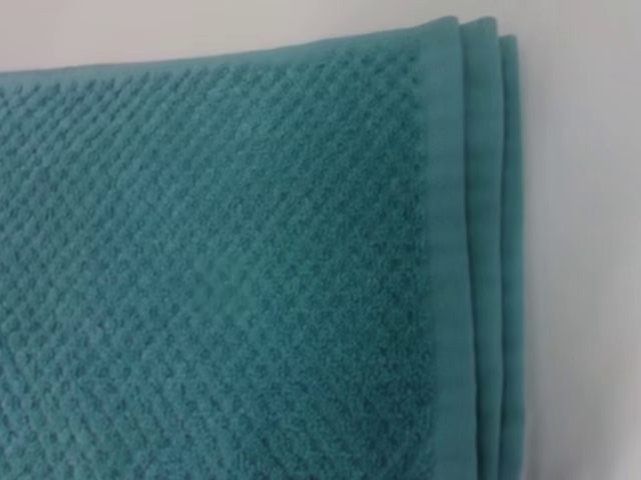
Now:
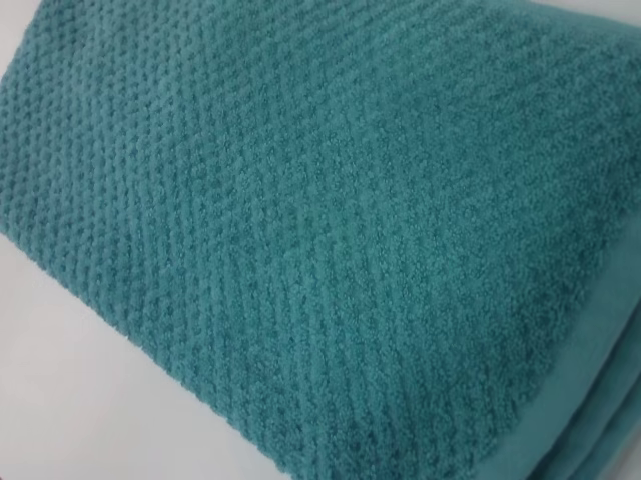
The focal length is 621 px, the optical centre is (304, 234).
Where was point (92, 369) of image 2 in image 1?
out of view
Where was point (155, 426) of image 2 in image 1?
out of view
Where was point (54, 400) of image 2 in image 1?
out of view
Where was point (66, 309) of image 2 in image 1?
out of view
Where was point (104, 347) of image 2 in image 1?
out of view
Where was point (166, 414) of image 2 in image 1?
out of view
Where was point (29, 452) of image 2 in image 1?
out of view
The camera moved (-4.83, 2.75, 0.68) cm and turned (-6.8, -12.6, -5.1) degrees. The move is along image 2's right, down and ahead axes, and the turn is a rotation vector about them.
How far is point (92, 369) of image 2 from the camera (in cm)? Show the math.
Same point in image 1: out of view, so can't triangulate
Depth by eye ≈ 27.1 cm
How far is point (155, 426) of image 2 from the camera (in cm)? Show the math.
Same point in image 1: out of view, so can't triangulate
Depth by eye ≈ 26.1 cm
